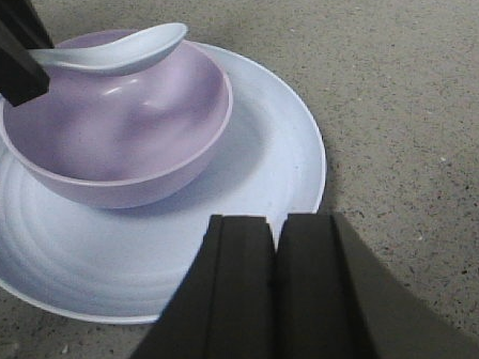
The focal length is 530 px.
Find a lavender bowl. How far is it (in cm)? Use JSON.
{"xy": [118, 140], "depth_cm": 35.6}
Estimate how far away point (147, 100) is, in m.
0.378
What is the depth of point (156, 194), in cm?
29.4
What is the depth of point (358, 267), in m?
0.095
